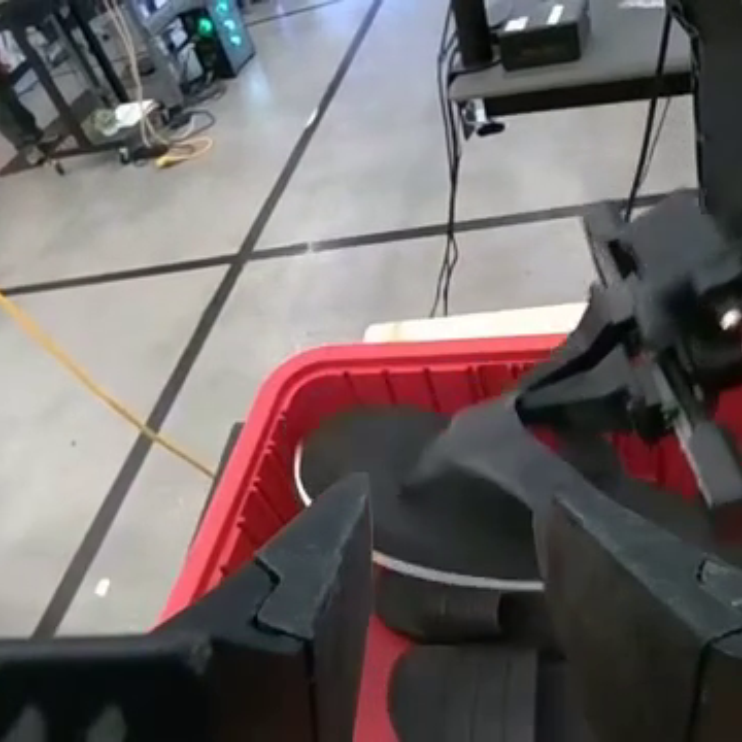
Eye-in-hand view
Along the tool axis, the black thong flip-flop seen at x=407, y=514 sits beyond the tool tip by 0.190 metres.
The lateral shift required before the jaws line up with the black thong flip-flop seen at x=407, y=514 is 0.003 metres left.
